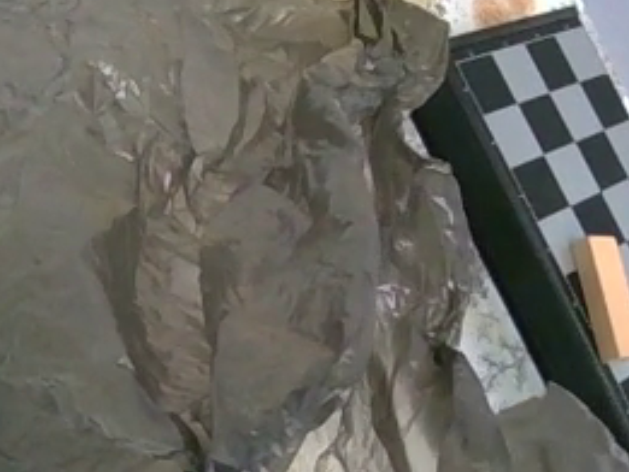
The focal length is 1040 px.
The difference in camera distance, point x=504, y=8 minus point x=30, y=102, is 58.3 centimetres.
The range offset of point x=492, y=150 beyond point x=153, y=427 is 49.1 centimetres.
The nearer to the camera, of point x=167, y=422 and point x=589, y=128, is point x=167, y=422.
Point x=54, y=167 is at a depth of 16.5 centimetres.
Point x=167, y=422 lies at a distance from point x=30, y=102 of about 6.5 centimetres.
A string stretched from point x=492, y=150 to point x=153, y=427 would measure 51.3 centimetres.
